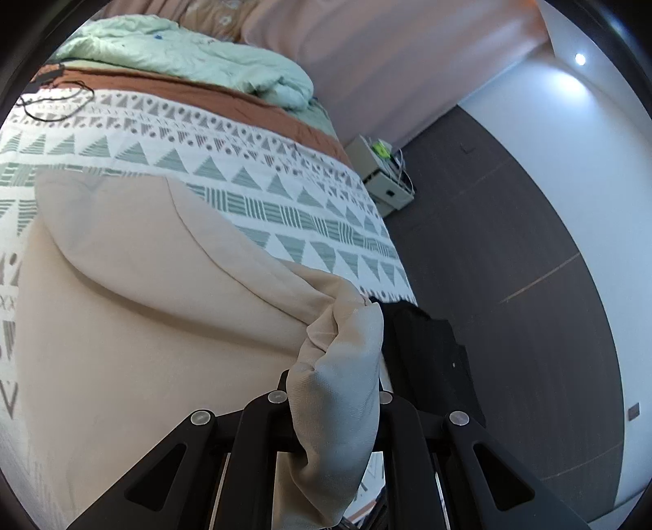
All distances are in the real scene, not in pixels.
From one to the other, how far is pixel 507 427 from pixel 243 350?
148.1 centimetres

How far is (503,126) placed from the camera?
112.9 centimetres

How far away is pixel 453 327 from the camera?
1319 millimetres

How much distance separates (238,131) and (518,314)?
1454 millimetres

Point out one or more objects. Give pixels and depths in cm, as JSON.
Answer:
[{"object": "white woven bedspread", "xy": [252, 179], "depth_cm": 47.0}]

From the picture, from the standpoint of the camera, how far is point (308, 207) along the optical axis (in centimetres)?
54.7

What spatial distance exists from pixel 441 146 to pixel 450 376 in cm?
165.2

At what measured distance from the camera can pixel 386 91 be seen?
3.848 ft

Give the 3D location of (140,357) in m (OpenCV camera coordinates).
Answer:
(-0.165, 0.065, 0.168)

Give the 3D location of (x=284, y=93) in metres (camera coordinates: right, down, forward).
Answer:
(-0.162, -0.705, 0.725)

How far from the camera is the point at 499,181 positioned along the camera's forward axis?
1168 millimetres

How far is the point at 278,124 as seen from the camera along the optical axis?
26.60 inches

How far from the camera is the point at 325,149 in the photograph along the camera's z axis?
80.7 centimetres

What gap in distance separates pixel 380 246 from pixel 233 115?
56.6cm

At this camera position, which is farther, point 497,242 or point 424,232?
point 424,232

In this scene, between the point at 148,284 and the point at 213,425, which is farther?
the point at 148,284

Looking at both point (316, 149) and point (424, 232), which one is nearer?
point (316, 149)

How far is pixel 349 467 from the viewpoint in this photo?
0.060m
